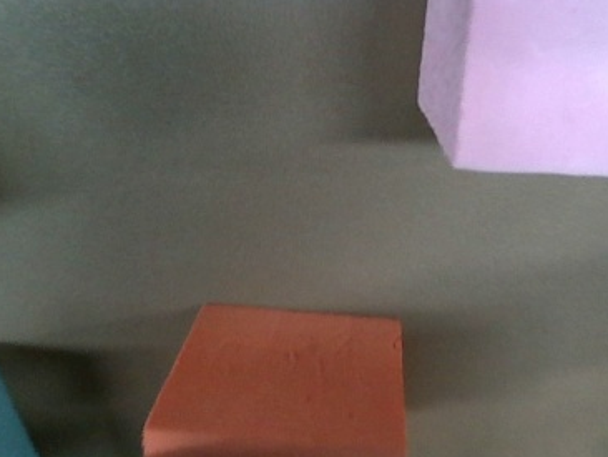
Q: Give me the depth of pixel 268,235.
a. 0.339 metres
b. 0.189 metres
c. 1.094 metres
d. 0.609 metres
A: b
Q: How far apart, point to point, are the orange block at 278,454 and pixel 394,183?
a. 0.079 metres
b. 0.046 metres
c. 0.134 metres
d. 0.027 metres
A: a
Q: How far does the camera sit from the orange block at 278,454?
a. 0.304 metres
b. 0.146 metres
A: b
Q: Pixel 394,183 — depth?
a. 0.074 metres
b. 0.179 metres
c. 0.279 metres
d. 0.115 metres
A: b
